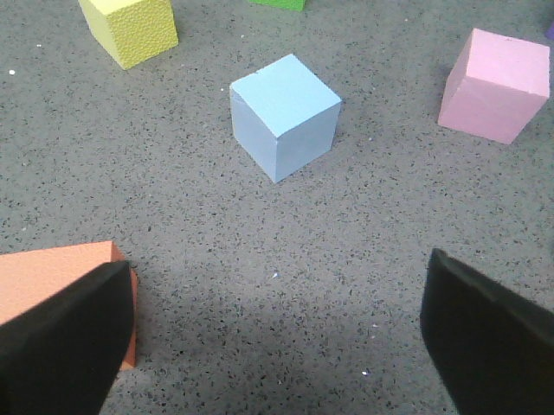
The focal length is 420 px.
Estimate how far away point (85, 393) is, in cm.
8.1
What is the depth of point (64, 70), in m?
0.40
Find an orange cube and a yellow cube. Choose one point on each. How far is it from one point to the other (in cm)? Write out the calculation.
Orange cube: at (52, 280), depth ≈ 22.8 cm
Yellow cube: at (131, 29), depth ≈ 37.1 cm
Gap across the image ≈ 18.7 cm
Depth gap = 37.1 − 22.8 = 14.3 cm
Distance = √(gap across the image² + depth gap²) = √(18.7² + 14.3²) = 23.5 cm
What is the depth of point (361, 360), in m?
0.27
